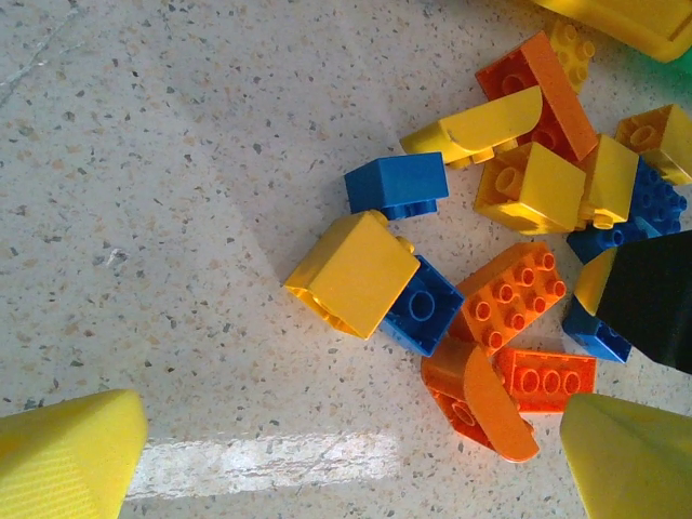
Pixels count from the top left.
Input: Which direction, right or left, is a sideways-moving arm going if it passes over the orange brick near (566,132) before the blue brick near (404,186)?
Output: left
Input: If the yellow brick near (359,267) were pushed toward the left edge of the photo, would it get horizontally farther from the orange brick near (566,132)?
Output: yes
Input: Sorting the orange brick near (566,132) and the yellow brick near (359,267) by pixel row counted from the top, smallest first, which ends up first in the list: the orange brick near (566,132) or the yellow brick near (359,267)?
Output: the orange brick
